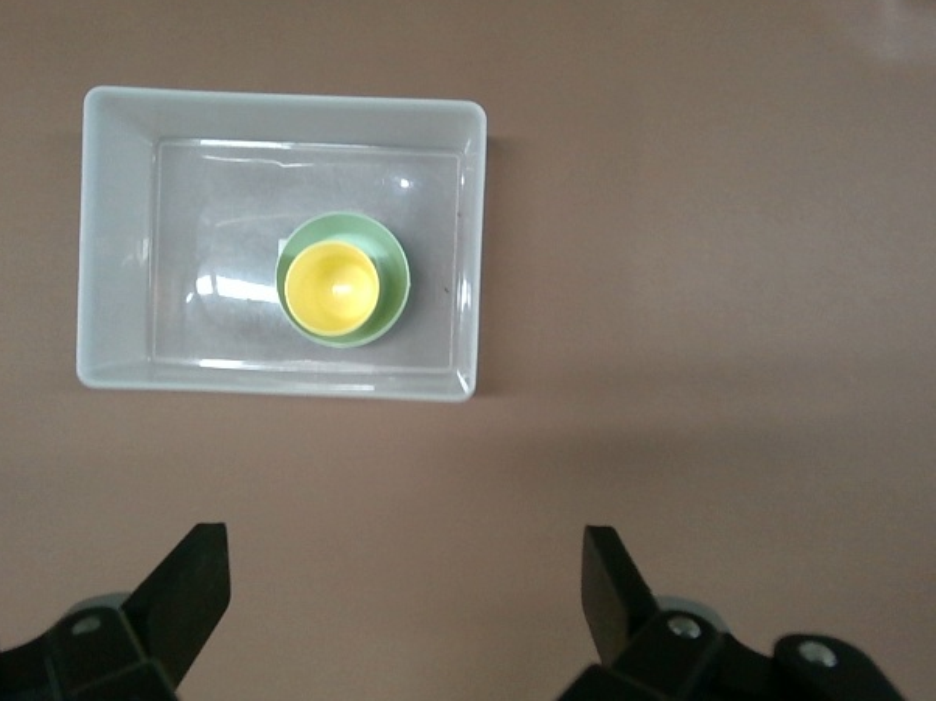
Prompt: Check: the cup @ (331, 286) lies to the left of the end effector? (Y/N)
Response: Y

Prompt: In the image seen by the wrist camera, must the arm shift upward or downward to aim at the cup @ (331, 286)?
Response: Go up.

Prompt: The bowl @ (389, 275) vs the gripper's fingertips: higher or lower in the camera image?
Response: The bowl @ (389, 275) is higher in the camera image.

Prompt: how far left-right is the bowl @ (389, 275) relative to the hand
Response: Just about 4.0 cm left.

